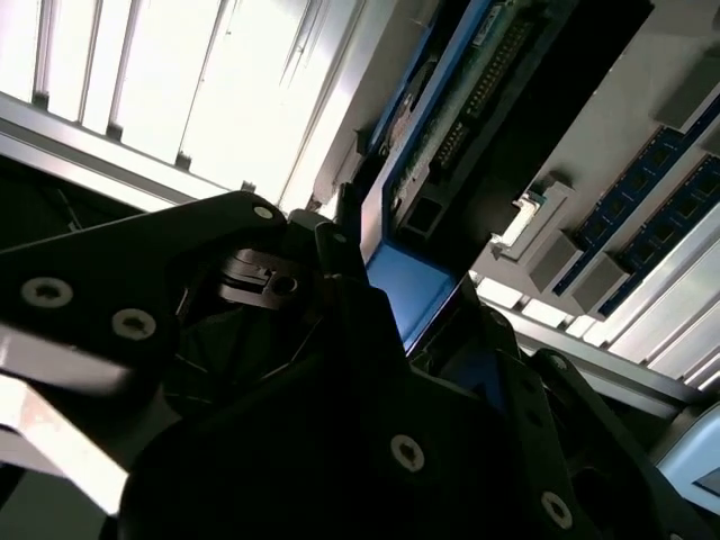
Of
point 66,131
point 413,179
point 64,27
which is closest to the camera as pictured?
point 413,179

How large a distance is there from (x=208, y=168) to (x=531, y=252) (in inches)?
7.96

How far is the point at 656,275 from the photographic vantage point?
0.301m

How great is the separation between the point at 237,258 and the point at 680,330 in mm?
348

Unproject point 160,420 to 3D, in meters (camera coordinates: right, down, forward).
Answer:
(-0.029, 0.023, 0.065)

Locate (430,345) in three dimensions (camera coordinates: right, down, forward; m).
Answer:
(0.021, 0.023, 0.132)

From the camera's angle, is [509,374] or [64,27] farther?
[64,27]

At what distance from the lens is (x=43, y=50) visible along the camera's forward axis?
230 millimetres

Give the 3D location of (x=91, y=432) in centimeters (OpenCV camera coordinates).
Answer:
(-3.7, 2.3, 6.0)

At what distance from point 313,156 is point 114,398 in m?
0.214

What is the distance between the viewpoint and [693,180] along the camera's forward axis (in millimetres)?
252

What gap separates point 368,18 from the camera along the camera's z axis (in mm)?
223

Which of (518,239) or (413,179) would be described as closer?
(413,179)

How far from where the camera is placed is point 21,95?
0.789 feet

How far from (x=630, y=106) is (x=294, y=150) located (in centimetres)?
18.6

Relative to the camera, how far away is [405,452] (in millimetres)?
65

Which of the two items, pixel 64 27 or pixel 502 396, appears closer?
pixel 502 396

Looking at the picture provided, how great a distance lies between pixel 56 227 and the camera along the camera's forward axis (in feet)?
3.944

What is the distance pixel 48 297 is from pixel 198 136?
21.1 cm

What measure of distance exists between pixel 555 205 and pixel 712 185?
0.082 meters

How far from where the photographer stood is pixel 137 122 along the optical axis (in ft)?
0.817

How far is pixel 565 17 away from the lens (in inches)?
3.51

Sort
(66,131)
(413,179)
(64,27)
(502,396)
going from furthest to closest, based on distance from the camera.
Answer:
(66,131)
(64,27)
(413,179)
(502,396)
